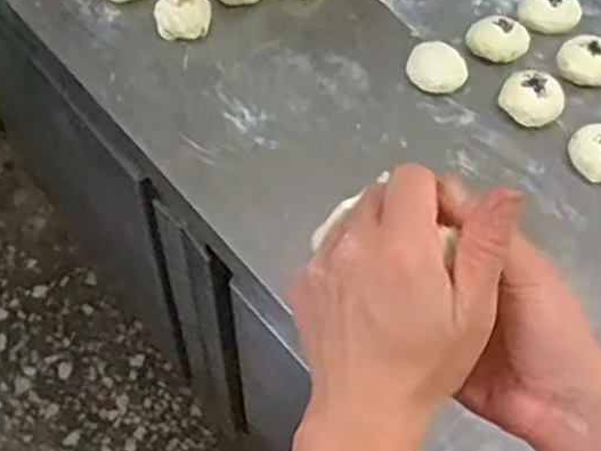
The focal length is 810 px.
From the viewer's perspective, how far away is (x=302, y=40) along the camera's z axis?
103.6cm

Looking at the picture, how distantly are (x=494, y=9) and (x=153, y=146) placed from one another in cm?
51.3

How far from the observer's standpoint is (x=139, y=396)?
161.2 centimetres

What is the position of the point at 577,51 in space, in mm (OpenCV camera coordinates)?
(344, -216, 984)

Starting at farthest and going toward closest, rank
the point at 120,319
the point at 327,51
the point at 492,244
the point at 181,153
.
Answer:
the point at 120,319 > the point at 327,51 > the point at 181,153 > the point at 492,244

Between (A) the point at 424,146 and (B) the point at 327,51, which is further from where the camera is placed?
(B) the point at 327,51

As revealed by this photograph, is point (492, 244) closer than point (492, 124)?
Yes

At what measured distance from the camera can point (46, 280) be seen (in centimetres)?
175.5

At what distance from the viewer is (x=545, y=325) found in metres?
0.36

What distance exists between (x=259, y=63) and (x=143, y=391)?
852 mm

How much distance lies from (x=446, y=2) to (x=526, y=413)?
0.84 meters

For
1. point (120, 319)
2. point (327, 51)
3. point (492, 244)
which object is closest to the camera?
point (492, 244)

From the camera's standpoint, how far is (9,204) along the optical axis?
6.115 feet

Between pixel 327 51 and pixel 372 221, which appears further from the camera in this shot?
pixel 327 51

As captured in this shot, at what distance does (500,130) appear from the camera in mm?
929

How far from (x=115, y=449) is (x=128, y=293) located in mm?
330

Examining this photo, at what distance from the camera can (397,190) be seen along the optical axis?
0.36 metres

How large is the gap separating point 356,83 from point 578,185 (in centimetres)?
29.6

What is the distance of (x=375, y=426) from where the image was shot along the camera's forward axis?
346 mm

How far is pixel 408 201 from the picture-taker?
13.86 inches

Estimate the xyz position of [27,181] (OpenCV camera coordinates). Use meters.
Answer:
(-0.624, -0.101, 1.876)

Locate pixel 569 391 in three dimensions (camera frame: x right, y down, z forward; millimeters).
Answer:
(120, 74, 358)

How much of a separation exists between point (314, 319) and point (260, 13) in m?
0.78
